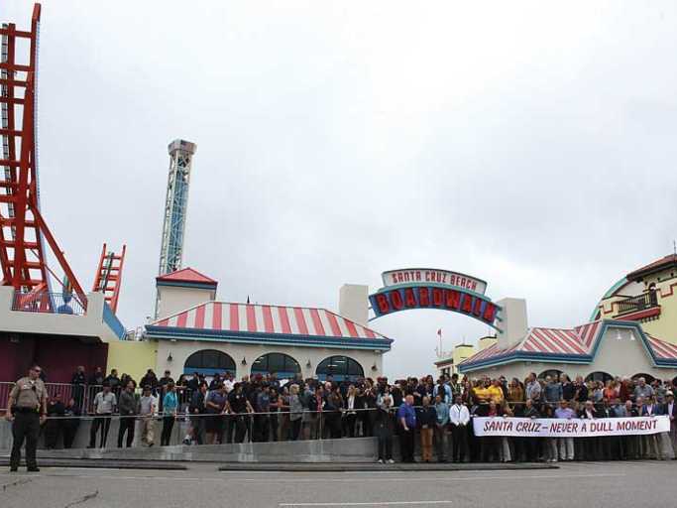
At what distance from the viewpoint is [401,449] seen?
1635 centimetres

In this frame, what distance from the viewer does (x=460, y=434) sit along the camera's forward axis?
53.8 ft

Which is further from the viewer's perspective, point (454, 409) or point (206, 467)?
point (454, 409)

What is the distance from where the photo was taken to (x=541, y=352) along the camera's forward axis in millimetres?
26922

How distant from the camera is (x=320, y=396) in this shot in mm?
17033

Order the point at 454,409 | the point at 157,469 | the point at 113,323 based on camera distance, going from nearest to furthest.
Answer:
the point at 157,469
the point at 454,409
the point at 113,323

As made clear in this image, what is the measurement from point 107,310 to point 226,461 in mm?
9981

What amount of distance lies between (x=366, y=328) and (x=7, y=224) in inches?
637

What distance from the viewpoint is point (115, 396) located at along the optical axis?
17.3 metres

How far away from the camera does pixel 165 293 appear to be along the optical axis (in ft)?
95.0

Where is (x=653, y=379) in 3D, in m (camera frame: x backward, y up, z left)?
(-28.37, -5.36, -13.46)

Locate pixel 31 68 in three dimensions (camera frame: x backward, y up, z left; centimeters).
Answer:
(-2708, 751, 1248)

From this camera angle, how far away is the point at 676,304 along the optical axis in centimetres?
3584

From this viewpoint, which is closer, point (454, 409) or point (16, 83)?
point (454, 409)

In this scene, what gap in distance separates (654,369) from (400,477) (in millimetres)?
20933

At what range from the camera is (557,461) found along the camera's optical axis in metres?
17.2

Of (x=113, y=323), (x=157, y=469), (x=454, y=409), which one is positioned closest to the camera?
(x=157, y=469)

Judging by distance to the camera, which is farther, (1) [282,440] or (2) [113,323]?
(2) [113,323]

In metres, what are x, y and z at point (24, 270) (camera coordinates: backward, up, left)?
(-29.79, -0.73, 14.04)

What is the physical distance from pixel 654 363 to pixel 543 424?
1428cm

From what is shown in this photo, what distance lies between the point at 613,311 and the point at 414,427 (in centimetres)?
2864

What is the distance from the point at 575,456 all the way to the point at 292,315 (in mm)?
12387

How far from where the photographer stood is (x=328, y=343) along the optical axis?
2485cm
